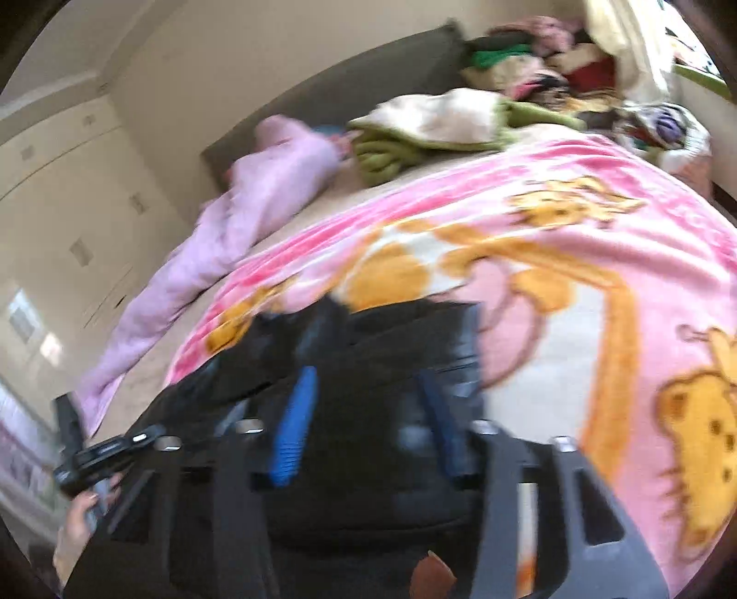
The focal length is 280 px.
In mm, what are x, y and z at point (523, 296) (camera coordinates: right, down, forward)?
(160, -6, 258)

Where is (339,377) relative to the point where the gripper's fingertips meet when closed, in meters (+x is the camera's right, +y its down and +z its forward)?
(-0.025, 0.029, 0.111)

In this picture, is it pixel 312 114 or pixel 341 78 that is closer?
pixel 341 78

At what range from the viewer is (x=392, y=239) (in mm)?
455

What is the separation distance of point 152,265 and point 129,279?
30.5cm

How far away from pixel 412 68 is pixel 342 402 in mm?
1932

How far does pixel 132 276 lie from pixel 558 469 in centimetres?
265.1

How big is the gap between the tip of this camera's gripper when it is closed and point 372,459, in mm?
87

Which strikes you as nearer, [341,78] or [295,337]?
[295,337]

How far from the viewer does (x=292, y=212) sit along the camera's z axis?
3.072 feet

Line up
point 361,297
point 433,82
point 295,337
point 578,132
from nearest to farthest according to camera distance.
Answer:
point 295,337
point 361,297
point 578,132
point 433,82

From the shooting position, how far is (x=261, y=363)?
331 mm

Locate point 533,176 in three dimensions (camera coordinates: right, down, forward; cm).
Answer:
(30.9, -23.2, 42.0)

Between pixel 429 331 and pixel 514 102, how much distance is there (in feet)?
3.017

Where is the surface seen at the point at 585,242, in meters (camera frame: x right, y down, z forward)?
(0.253, -0.069, 0.249)

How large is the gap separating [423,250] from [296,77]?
6.694 ft

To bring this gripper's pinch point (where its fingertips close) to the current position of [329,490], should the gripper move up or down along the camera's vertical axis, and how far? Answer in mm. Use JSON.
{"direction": "down", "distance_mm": 97}

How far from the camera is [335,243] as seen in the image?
0.541m

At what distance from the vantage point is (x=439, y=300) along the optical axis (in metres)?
0.317

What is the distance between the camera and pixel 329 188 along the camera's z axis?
1.027 m

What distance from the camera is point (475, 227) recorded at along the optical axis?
376 mm

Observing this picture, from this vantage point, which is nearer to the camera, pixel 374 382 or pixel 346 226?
pixel 374 382

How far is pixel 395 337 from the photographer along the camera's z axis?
0.802ft

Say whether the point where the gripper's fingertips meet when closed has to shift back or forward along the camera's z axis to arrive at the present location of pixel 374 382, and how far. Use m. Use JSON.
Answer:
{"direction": "forward", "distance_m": 0.094}

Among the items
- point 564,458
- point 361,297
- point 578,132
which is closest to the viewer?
point 564,458

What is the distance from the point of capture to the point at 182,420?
31.2 cm

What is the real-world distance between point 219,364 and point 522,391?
394 mm
